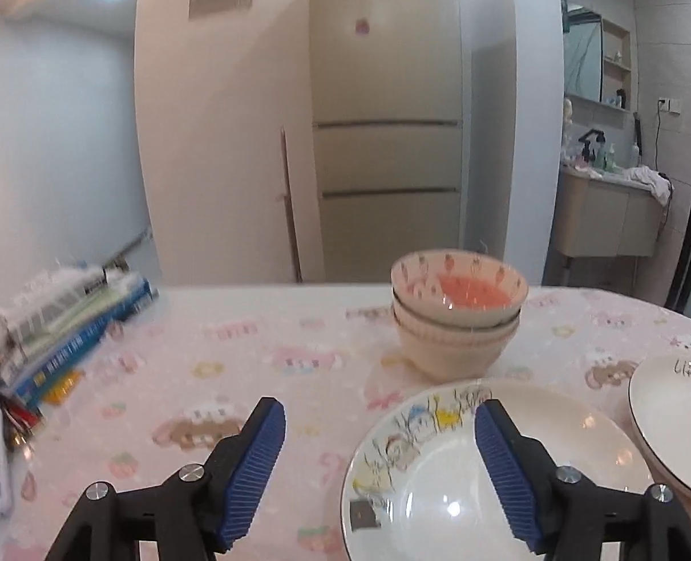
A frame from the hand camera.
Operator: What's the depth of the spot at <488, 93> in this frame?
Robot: About 135 centimeters
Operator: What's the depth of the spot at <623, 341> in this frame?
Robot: About 34 centimeters
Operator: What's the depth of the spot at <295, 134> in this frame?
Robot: About 135 centimeters
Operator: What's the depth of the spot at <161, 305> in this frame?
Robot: About 49 centimeters
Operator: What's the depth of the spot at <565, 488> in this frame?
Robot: About 6 centimeters
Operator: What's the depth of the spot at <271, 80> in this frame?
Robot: About 143 centimeters
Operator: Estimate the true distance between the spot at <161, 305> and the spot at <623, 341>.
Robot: About 66 centimeters
